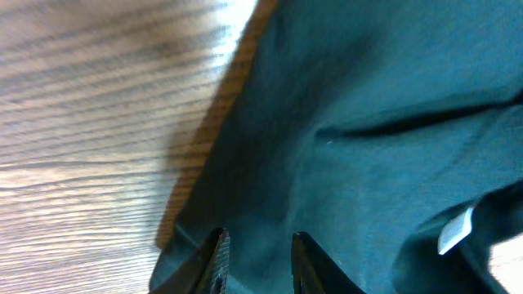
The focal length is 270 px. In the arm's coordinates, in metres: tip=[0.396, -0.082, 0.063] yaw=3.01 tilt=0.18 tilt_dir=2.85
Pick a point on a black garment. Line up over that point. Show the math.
Black garment: pixel (369, 140)
Where the gripper would land: (241, 155)
Offset right in the picture ≈ 0.075 m
Offset up in the picture ≈ 0.007 m
Picture right, in the arm's axes = (cos(yaw), sin(yaw)) = (cos(3.01), sin(3.01)) = (-0.991, 0.131)
Picture up, in the arm's axes = (-sin(yaw), cos(yaw)) = (-0.131, -0.991)
Move = offset right × picture right + offset up × picture up = 0.075 × (-0.991, 0.131) + 0.007 × (-0.131, -0.991) = (-0.075, 0.003) m
New position = tip + move = (0.396, -0.082) + (-0.075, 0.003) = (0.321, -0.079) m
Distance to move = √((-0.075)² + 0.003²) = 0.075 m
Already lined up (within 0.02 m)? 0.075 ≥ 0.02, so no
